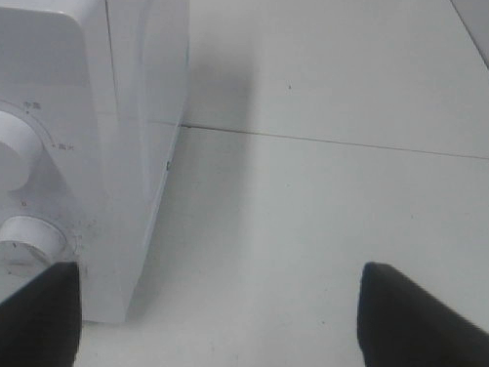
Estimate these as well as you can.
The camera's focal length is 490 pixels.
**Question:** How close are the fingertips to the microwave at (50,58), distance-wise?
A. 137 millimeters B. 265 millimeters
**Answer:** A.

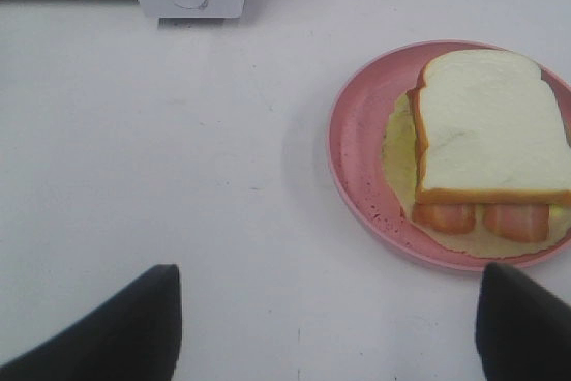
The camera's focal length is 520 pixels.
**Question:** How close are the fingertips to the pink plate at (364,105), distance-wise?
A. 332 millimeters B. 227 millimeters C. 156 millimeters D. 485 millimeters
**Answer:** A.

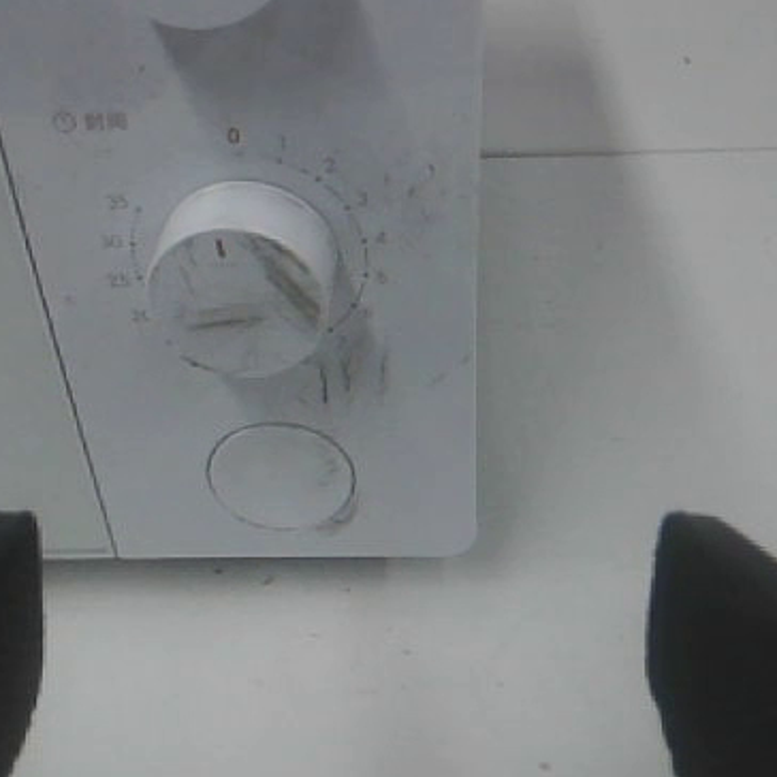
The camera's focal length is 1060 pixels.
**Question:** How close are the fingertips to the microwave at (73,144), distance-wise?
A. 121 millimeters B. 174 millimeters
**Answer:** A.

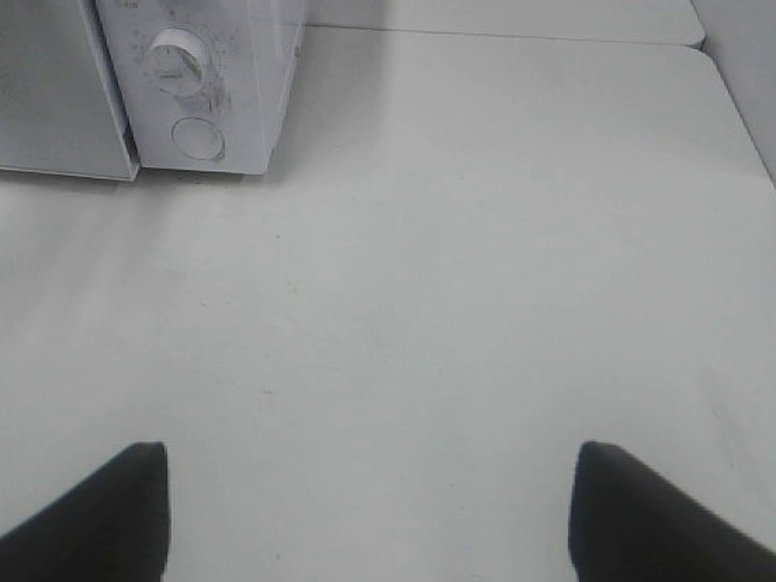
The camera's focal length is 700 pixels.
**Question:** How close are the fingertips to the microwave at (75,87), distance-wise?
A. 441 millimeters B. 217 millimeters
**Answer:** A.

